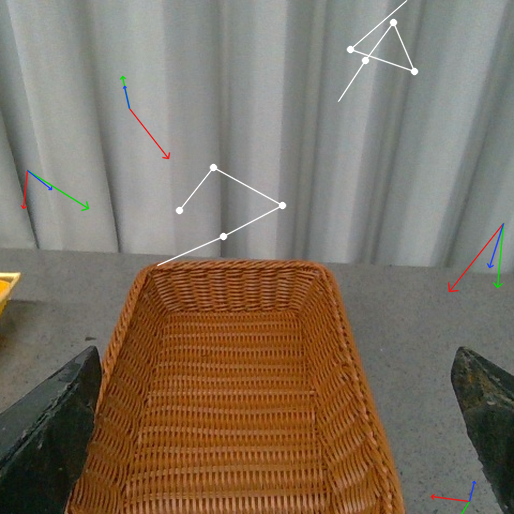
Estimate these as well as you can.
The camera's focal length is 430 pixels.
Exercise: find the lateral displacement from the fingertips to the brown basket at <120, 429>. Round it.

Left 4 inches.

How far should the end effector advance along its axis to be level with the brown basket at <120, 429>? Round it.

7 inches.

